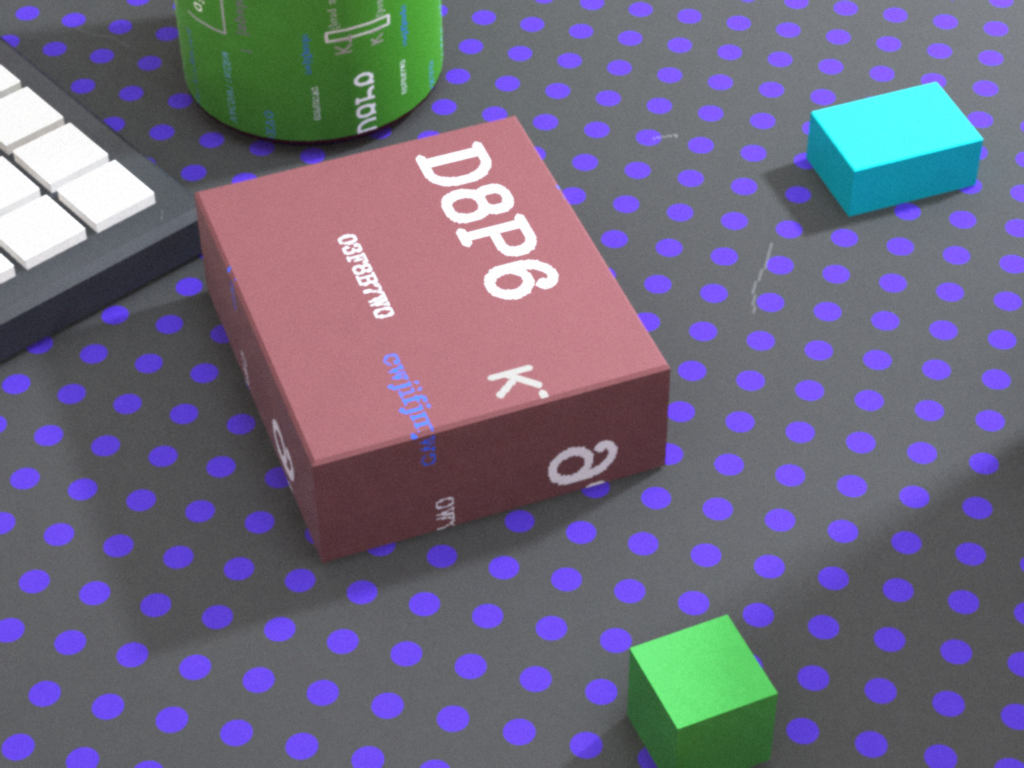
[INFO] the cube at x=701, y=699 depth (from camera) (cm): 42.0
[INFO] closest between the block at x=893, y=149 and the spot at pixel x=293, y=428: spot at pixel x=293, y=428
[INFO] distance from camera to the box at x=430, y=335 (cm): 47.5
[INFO] the spot at pixel x=289, y=287 camera range (cm): 48.6
